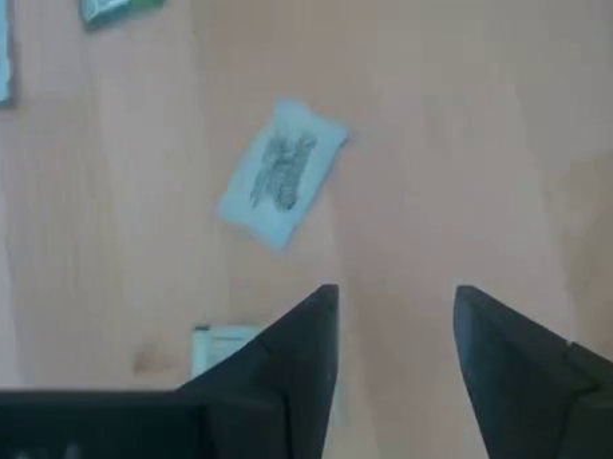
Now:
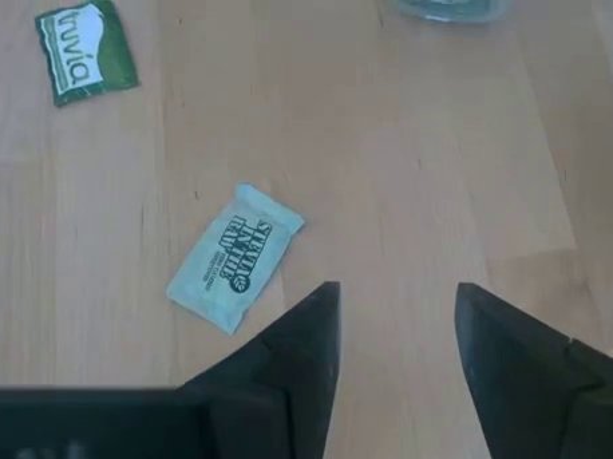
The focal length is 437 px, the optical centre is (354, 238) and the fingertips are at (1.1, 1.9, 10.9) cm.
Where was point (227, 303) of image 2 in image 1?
[275, 219]
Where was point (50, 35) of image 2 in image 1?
out of view
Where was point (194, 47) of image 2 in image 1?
out of view
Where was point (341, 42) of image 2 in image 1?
out of view
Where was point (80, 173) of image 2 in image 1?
[121, 99]
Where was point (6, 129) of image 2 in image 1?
[44, 59]
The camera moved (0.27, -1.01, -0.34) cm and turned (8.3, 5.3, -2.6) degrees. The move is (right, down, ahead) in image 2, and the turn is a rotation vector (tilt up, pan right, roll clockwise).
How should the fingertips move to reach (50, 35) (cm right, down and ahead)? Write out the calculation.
In image 1: out of view, so can't triangulate
Estimated depth: about 20.7 cm
Right of the camera: about -14.6 cm
Down from the camera: about -9.7 cm
From the fingertips = (right, down, depth) - fingertips = (-14.6, -9.7, 20.7) - (1.1, 1.9, 10.9) = (-15.7, -11.6, 9.8) cm
Between the fingers? no
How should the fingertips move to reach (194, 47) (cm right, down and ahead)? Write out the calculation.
In image 1: out of view, so can't triangulate
Estimated depth: about 21.5 cm
Right of the camera = (x - centre x) * depth / focal length = (194 - 354) * 21.5 / 437 = -7.9 cm
Down from the camera = (y - centre y) * depth / focal length = (47 - 238) * 21.5 / 437 = -9.4 cm
From the fingertips = (right, down, depth) - fingertips = (-7.9, -9.4, 21.5) - (1.1, 1.9, 10.9) = (-9.0, -11.3, 10.6) cm
Between the fingers? no
